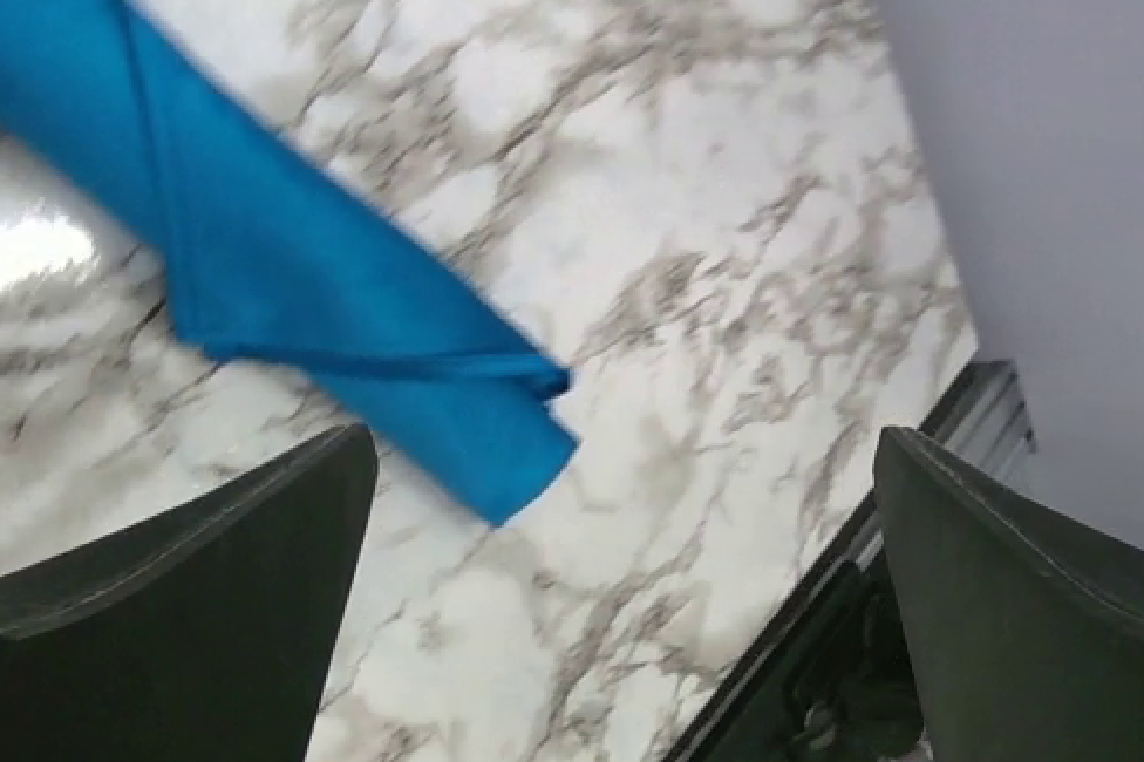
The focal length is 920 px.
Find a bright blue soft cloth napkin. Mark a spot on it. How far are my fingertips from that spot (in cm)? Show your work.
Where the fingertips would meet: at (620, 446), depth ≈ 14.9 cm
Bright blue soft cloth napkin: at (287, 273), depth ≈ 30.7 cm
Ahead = object depth − fingertip depth = 30.7 − 14.9 = 15.8 cm
Right of the fingertips ≈ -11.9 cm
Down from the fingertips ≈ -3.8 cm
Straight-line distance = √(ahead² + right² + down²) = √(15.8² + (-11.9)² + (-3.8)²) = 20.1 cm
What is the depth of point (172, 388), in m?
0.309
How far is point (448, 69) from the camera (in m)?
0.407
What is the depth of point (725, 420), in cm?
52.3
